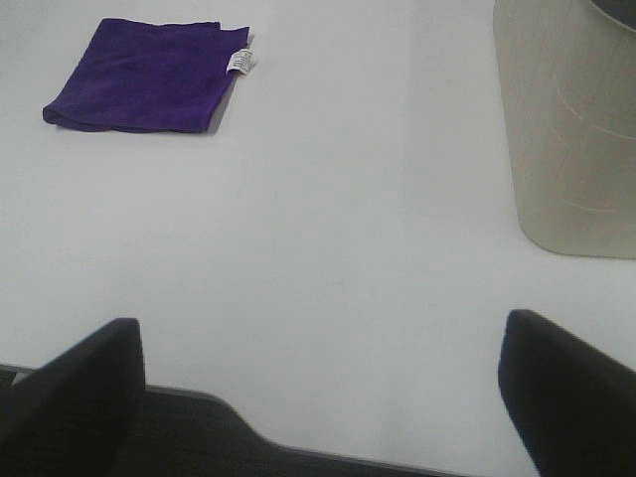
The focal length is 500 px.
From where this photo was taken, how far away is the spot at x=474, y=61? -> roughly 49.1 cm
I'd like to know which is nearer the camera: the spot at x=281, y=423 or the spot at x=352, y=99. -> the spot at x=281, y=423
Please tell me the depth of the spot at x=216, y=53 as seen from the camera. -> roughly 51.7 cm
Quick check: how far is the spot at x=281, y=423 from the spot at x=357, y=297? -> roughly 9.9 cm
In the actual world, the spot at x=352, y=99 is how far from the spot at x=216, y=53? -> roughly 15.6 cm
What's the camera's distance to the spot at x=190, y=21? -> roughly 55.5 cm
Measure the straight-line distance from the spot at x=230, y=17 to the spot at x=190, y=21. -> roughly 4.4 cm
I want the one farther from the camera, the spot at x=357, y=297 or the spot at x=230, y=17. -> the spot at x=230, y=17
